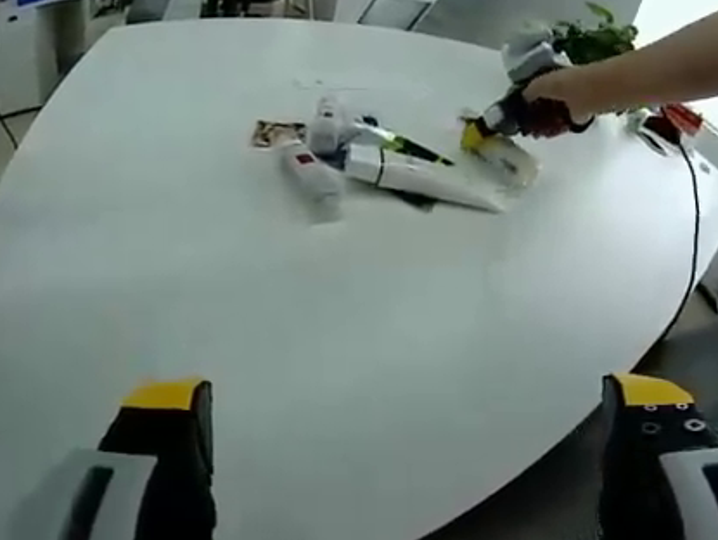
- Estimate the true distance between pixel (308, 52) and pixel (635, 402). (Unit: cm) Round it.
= 82
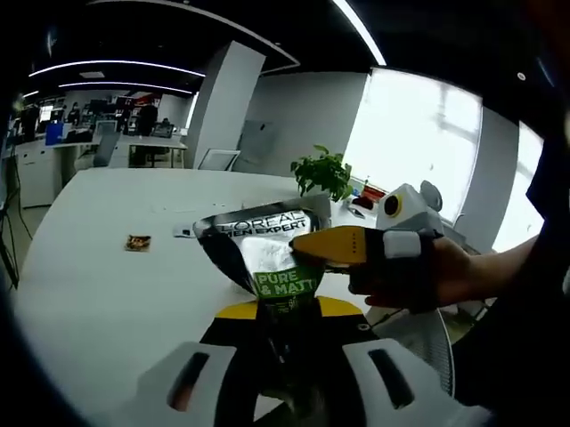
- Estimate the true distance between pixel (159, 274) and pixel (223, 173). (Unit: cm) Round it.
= 104
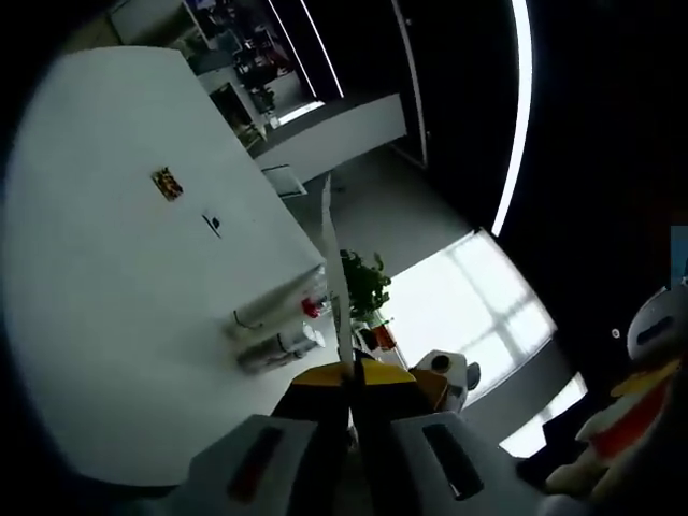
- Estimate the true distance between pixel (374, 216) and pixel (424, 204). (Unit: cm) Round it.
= 76
